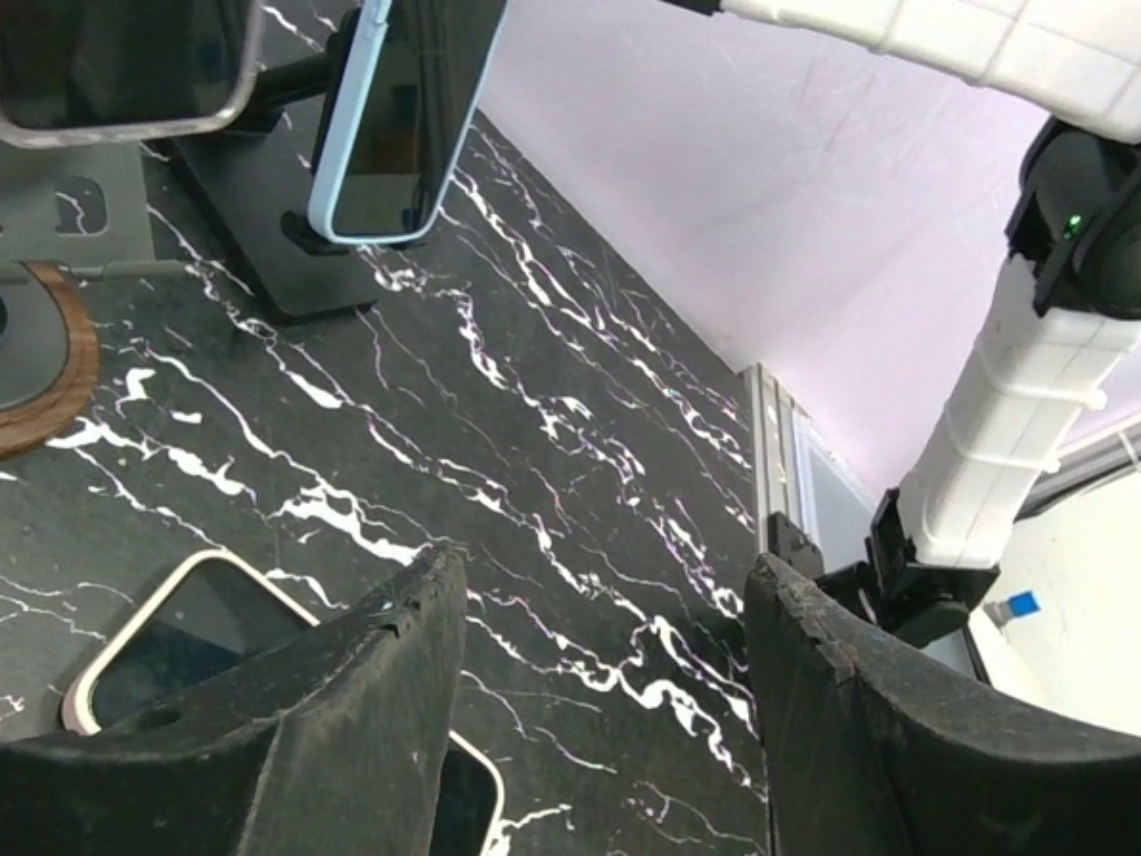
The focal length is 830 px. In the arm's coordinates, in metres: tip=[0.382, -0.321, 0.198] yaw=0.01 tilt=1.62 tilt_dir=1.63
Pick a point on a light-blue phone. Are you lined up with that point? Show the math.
Light-blue phone: pixel (424, 39)
Where the gripper would land if lowered straight down: (139, 822)
Error right in the image: about -0.051 m, after correcting for the viewing angle (in raw pixels, the point is right of the landing spot)
Error up in the image: about 0.253 m
Image right, in the arm's axes = (cos(yaw), sin(yaw)) = (cos(0.01), sin(0.01)) = (1.000, 0.010)
Image up, in the arm's axes = (-sin(yaw), cos(yaw)) = (-0.010, 1.000)
Move = error right * image right + error up * image up = -0.051 * (1.000, 0.010) + 0.253 * (-0.010, 1.000) = (-0.054, 0.252) m
New position = tip + move = (0.382, -0.321) + (-0.054, 0.252) = (0.328, -0.069) m
Distance to move = sqrt((-0.054)^2 + 0.252^2) = 0.258 m
Lined up (within 0.02 m)? 0.258 >= 0.02, so no
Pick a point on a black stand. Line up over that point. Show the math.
Black stand: pixel (244, 173)
Where the gripper would land if lowered straight down: (139, 822)
Error right in the image: about -0.069 m, after correcting for the viewing angle (in raw pixels, the point is right of the landing spot)
Error up in the image: about 0.276 m
Image right, in the arm's axes = (cos(yaw), sin(yaw)) = (cos(0.01), sin(0.01)) = (1.000, 0.010)
Image up, in the arm's axes = (-sin(yaw), cos(yaw)) = (-0.010, 1.000)
Move = error right * image right + error up * image up = -0.069 * (1.000, 0.010) + 0.276 * (-0.010, 1.000) = (-0.072, 0.275) m
New position = tip + move = (0.382, -0.321) + (-0.072, 0.275) = (0.310, -0.046) m
Distance to move = sqrt((-0.072)^2 + 0.275^2) = 0.284 m
Already lined up (within 0.02 m)? 0.284 >= 0.02, so no
